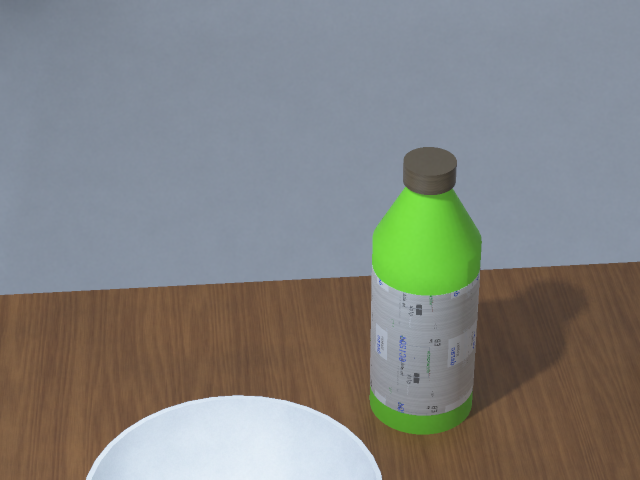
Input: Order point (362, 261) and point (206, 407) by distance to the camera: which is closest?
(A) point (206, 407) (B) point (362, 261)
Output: A
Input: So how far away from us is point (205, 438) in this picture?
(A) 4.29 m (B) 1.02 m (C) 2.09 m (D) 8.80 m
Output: B
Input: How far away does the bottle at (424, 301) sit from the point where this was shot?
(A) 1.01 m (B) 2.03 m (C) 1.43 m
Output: A
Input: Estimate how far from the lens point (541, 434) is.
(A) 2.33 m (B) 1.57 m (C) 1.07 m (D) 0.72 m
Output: C
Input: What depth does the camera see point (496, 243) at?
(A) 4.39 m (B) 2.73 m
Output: B
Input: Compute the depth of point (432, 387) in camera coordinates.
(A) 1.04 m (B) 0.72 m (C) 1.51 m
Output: A
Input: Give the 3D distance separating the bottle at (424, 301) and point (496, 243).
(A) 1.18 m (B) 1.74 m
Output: B
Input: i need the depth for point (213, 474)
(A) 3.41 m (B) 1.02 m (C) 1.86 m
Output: B
